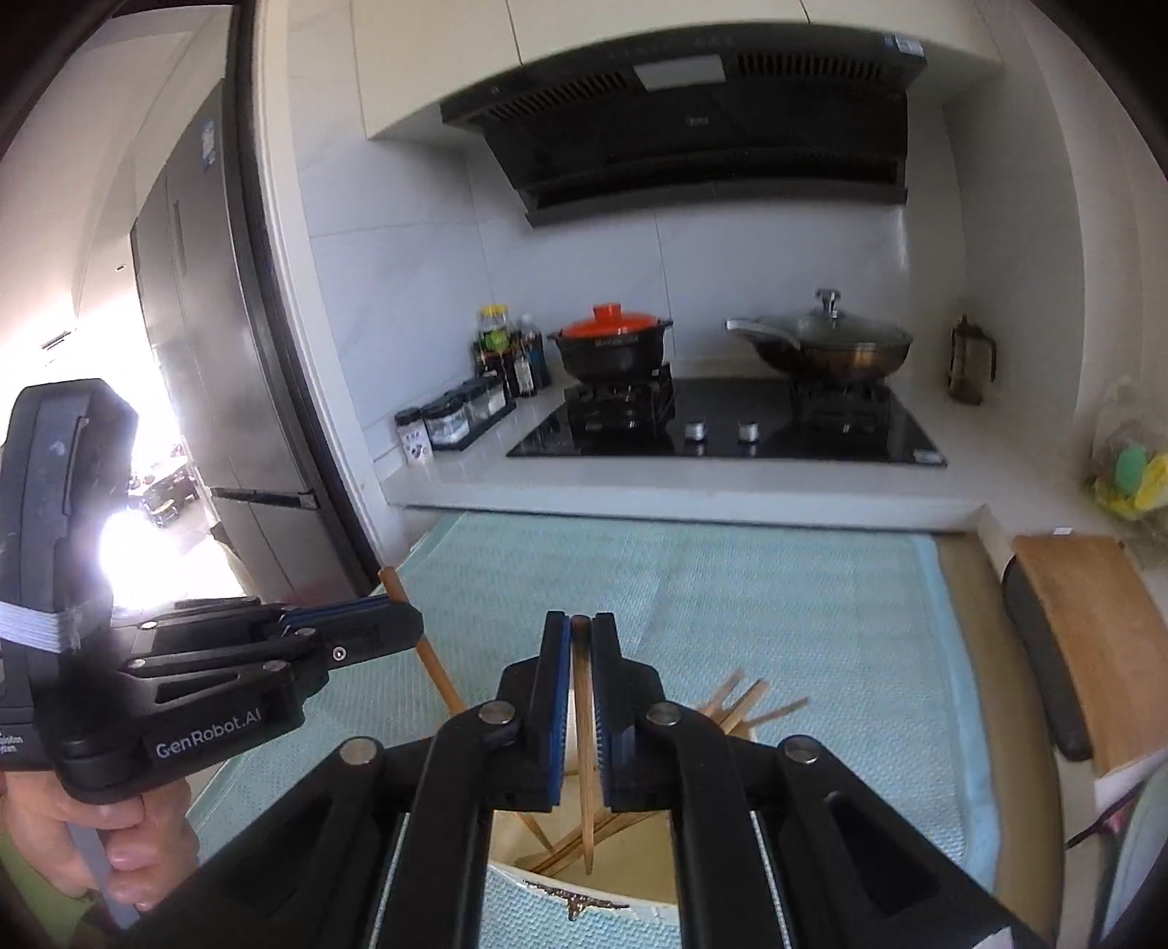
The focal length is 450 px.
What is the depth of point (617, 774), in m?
0.069
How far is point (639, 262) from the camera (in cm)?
97.8
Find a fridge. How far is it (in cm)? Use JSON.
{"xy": [282, 505], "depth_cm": 96.0}
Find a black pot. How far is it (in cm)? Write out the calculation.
Location: (618, 357)
Edge pixels: (562, 360), (663, 348)
Size in the image = √((663 - 562)² + (360 - 348)²) = 102 px
Physical size ≈ 19.8 cm
Distance from the camera = focal length × physical size / size in the image = 450 × 19.8 / 102 = 87.4 cm
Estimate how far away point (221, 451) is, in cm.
100.1
